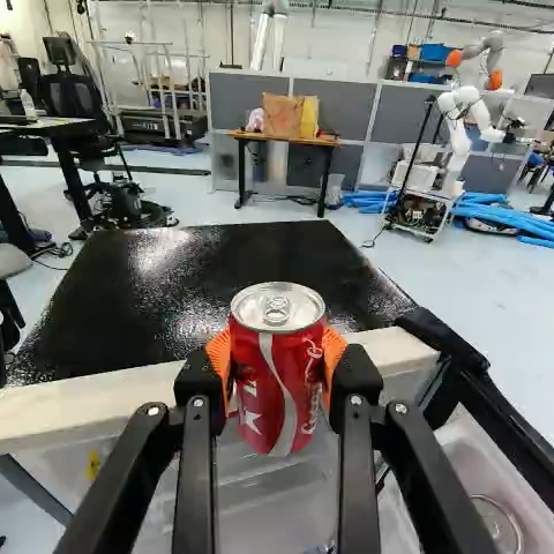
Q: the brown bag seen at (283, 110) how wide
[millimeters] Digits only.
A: 292
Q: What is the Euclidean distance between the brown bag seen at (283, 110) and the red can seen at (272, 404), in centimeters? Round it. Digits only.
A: 251
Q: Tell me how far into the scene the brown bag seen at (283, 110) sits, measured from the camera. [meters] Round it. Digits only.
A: 2.18
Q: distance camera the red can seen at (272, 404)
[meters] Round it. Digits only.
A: 0.17
